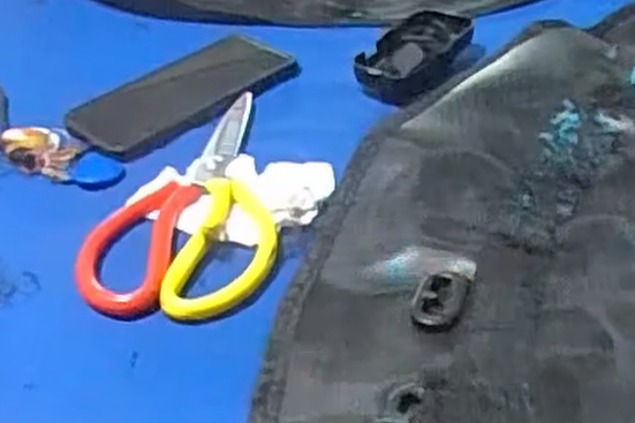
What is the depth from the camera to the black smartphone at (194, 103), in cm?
66.9
